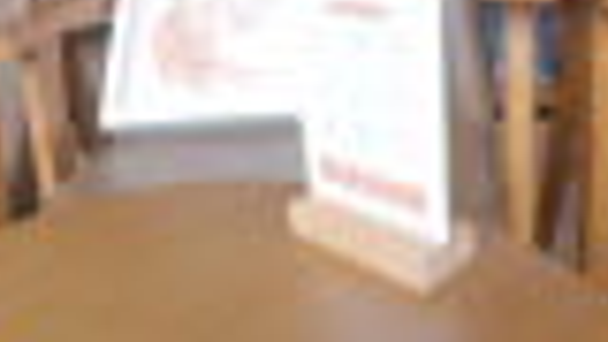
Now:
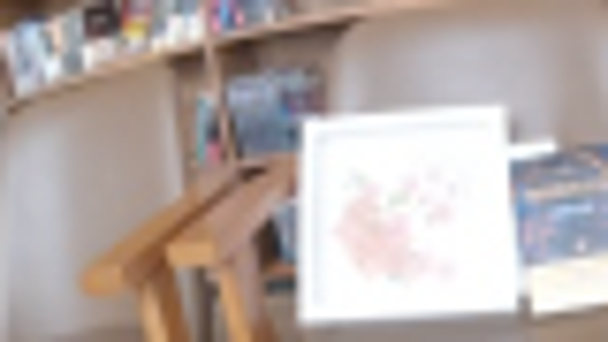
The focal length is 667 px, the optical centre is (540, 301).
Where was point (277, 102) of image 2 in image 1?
out of view
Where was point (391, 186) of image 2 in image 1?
out of view
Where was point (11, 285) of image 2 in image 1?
out of view
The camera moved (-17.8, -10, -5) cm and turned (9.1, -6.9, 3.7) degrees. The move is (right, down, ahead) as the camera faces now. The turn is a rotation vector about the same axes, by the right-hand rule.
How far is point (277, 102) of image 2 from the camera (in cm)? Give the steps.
Same point in image 1: out of view, so can't triangulate
Estimated depth: about 173.1 cm
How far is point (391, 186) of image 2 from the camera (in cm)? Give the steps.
Same point in image 1: out of view, so can't triangulate
Estimated depth: about 91.3 cm
